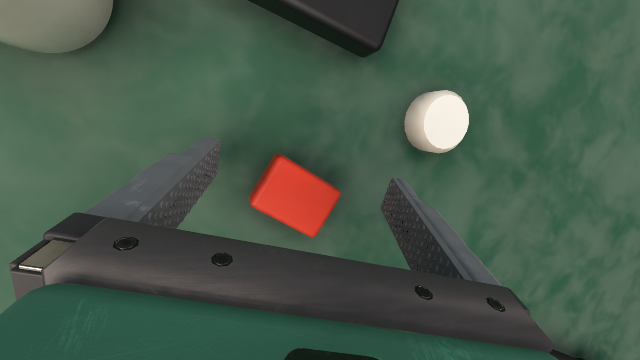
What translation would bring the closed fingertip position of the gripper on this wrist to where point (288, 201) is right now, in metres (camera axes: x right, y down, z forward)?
(-0.012, 0.017, 0.008)

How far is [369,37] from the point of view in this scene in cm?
18.0

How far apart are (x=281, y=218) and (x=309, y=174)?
0.117ft

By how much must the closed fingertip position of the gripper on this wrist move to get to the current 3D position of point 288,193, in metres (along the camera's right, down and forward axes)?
(-0.012, 0.012, 0.007)

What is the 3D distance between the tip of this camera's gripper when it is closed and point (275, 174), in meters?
0.020

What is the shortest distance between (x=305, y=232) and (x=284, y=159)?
0.178ft

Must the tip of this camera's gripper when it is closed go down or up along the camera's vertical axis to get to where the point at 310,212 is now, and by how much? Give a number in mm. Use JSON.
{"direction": "down", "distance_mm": 25}

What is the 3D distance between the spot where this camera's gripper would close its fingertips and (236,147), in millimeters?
55

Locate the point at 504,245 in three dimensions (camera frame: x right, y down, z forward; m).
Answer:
(0.184, 0.065, 0.284)

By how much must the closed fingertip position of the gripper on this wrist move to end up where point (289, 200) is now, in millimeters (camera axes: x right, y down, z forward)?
(-12, 17, 8)

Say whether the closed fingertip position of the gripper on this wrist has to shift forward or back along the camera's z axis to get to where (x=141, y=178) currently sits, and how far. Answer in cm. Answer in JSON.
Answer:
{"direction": "back", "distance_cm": 7.6}

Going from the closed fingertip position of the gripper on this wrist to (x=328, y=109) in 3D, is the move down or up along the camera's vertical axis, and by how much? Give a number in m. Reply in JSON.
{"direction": "up", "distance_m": 0.049}

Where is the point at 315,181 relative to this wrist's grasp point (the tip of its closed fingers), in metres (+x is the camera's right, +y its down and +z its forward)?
(0.006, 0.004, 0.011)

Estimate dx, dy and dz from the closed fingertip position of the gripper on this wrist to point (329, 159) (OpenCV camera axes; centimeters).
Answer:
(1.6, -1.3, 3.3)

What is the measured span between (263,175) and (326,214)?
52mm

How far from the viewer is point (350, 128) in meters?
0.218

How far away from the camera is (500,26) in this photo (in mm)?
234

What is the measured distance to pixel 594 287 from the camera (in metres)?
0.335

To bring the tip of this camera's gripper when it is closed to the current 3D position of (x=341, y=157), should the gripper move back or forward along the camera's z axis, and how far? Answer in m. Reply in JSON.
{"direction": "forward", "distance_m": 0.035}

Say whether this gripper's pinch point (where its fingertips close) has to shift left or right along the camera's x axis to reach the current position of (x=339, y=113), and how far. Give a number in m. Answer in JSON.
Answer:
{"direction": "right", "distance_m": 0.024}
